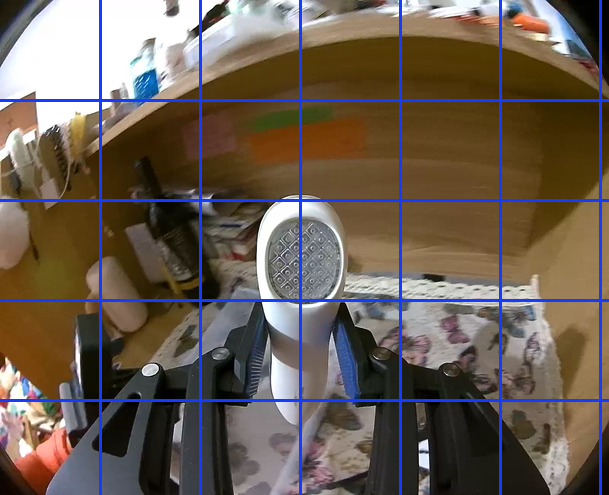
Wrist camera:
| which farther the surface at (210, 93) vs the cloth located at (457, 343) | the cloth located at (457, 343) |
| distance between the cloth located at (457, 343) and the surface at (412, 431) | 12 inches |
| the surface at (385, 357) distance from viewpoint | 3 inches |
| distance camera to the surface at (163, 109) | 7 inches |
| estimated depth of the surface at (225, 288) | 17 inches |
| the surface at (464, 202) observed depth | 12 inches |
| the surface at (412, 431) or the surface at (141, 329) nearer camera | the surface at (412, 431) |
